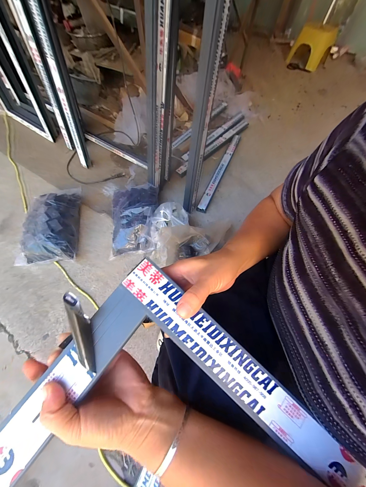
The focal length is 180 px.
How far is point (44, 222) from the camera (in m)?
0.762
